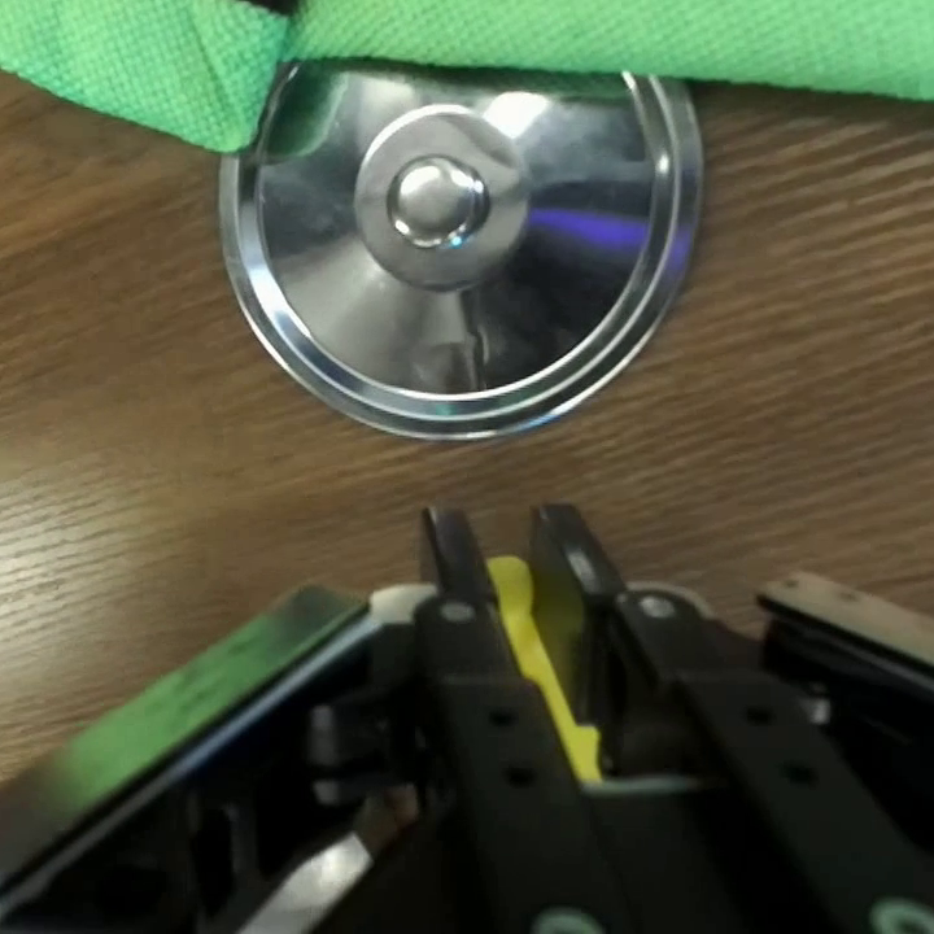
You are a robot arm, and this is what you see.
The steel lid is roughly 0.096 m across.
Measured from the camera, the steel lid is 0.197 m away.
